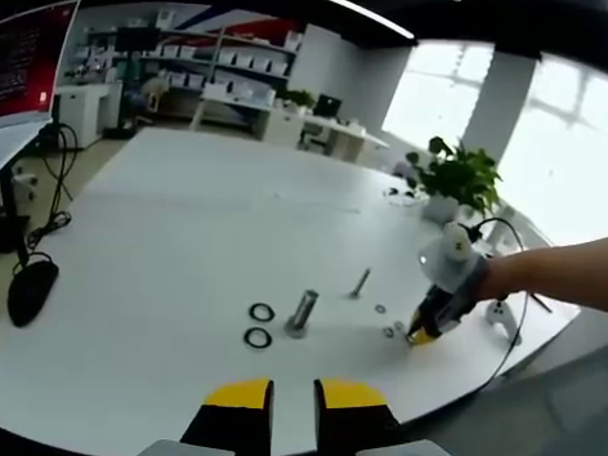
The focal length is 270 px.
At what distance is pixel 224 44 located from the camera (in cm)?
459.2

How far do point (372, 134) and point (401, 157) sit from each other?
1.080 meters

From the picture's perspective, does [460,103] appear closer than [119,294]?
No

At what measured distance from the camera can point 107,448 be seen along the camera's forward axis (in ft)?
0.448

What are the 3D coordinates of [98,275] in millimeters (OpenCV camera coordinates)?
(-295, 60, 309)

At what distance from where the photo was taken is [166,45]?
4.165 m

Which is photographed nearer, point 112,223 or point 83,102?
point 112,223

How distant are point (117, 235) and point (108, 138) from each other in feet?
13.604

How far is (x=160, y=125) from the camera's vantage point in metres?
4.123

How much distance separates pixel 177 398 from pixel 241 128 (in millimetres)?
5612

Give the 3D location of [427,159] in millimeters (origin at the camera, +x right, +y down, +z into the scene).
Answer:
(1764, -1020, 3581)

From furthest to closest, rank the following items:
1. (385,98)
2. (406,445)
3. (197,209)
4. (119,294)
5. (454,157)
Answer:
1. (385,98)
2. (454,157)
3. (197,209)
4. (119,294)
5. (406,445)

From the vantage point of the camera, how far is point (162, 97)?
15.053ft

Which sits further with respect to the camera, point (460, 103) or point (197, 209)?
point (460, 103)

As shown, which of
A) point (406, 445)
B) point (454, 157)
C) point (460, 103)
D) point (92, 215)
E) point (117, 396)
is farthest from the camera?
point (460, 103)

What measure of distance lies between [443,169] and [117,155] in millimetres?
1148

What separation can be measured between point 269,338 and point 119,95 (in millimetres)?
4403

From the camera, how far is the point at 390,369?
33.5cm

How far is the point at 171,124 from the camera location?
434.3 centimetres

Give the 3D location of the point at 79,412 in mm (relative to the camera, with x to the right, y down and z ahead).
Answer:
(-220, 174, 151)

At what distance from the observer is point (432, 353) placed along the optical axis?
0.383 m

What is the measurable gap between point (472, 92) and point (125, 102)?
5.021 meters

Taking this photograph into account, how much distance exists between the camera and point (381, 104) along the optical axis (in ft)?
15.563
